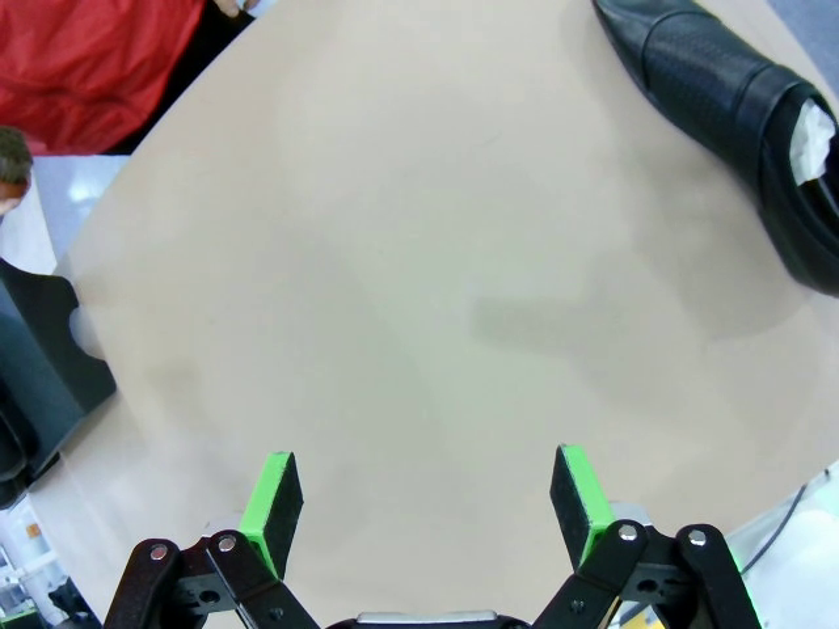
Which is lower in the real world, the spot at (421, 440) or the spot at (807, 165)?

spot at (421, 440)

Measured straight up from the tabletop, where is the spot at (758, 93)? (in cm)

8.7

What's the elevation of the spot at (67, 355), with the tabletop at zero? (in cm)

5.0

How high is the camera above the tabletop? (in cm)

33.4

